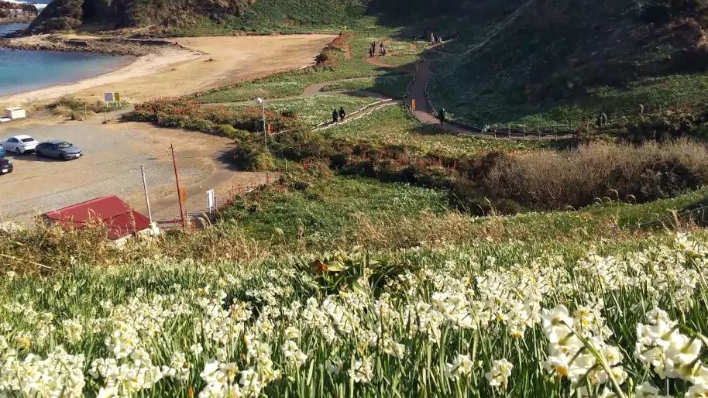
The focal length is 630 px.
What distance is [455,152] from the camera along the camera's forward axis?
28.3 meters

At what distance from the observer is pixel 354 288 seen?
5204mm

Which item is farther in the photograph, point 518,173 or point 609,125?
point 609,125

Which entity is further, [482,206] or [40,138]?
[40,138]

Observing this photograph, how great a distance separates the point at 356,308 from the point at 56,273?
598 cm

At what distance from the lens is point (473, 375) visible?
252 cm

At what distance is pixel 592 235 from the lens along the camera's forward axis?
11.7 m

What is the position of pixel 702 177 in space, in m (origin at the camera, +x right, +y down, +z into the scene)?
(11.10, -0.69, 20.62)

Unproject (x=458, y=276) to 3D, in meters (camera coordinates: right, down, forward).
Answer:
(0.86, 0.65, 5.30)

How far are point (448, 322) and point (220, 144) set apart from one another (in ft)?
106

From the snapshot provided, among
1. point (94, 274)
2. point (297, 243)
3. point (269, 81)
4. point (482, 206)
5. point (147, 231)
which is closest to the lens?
point (94, 274)

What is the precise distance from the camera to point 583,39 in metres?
39.8

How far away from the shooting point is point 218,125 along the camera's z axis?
36.9m

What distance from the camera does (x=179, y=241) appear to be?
13496 mm

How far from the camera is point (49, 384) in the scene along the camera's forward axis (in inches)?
82.2

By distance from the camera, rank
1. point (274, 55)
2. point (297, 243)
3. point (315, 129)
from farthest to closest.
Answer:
point (274, 55) > point (315, 129) > point (297, 243)

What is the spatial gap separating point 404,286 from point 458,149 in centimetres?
2434

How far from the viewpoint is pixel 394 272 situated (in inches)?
257

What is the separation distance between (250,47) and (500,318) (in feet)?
250

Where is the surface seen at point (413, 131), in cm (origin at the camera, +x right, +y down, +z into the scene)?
(322, -371, 3454)

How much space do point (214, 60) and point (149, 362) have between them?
69426 mm

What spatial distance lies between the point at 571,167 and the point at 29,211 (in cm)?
1992

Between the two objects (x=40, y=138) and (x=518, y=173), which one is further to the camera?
(x=40, y=138)
